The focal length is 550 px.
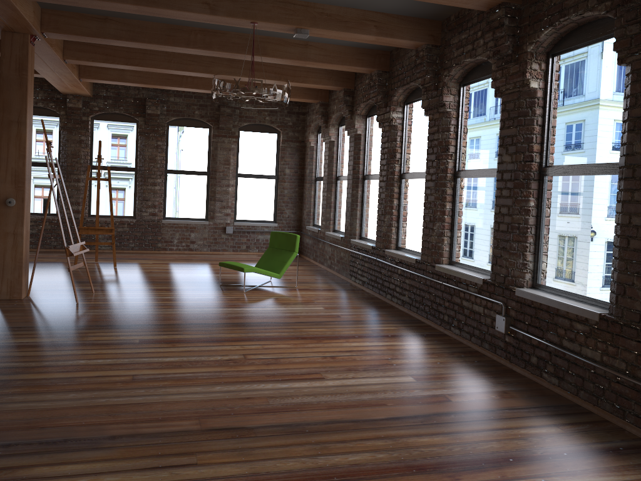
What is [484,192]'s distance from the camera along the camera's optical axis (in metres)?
5.60

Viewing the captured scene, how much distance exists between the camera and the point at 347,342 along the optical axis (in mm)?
5315

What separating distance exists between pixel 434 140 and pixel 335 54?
1995mm

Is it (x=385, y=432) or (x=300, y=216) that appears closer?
(x=385, y=432)

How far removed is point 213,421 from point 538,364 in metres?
2.62

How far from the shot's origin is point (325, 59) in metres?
7.33

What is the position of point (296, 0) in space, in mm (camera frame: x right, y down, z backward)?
(-248, -2200, -5706)

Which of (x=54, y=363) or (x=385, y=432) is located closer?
(x=385, y=432)

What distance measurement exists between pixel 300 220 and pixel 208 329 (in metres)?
6.88

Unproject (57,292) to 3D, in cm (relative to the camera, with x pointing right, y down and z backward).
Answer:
(-332, 98, -700)

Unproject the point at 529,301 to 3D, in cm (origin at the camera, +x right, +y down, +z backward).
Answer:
(173, 72, -458)

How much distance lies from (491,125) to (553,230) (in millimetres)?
1439

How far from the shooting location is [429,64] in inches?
242

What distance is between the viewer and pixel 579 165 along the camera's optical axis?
4.33 m

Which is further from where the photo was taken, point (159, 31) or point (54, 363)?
point (159, 31)

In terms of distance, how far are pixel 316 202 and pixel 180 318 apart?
6.13 m

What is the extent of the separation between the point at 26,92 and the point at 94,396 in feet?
13.8

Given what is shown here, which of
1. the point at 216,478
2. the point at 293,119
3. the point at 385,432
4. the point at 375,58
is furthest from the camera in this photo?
the point at 293,119

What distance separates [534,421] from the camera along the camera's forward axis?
3636 mm

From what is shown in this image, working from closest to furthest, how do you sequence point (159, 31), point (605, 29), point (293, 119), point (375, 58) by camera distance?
point (605, 29), point (159, 31), point (375, 58), point (293, 119)

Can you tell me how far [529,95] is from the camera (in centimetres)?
475

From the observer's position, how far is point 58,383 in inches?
153

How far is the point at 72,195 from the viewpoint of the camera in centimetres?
1105
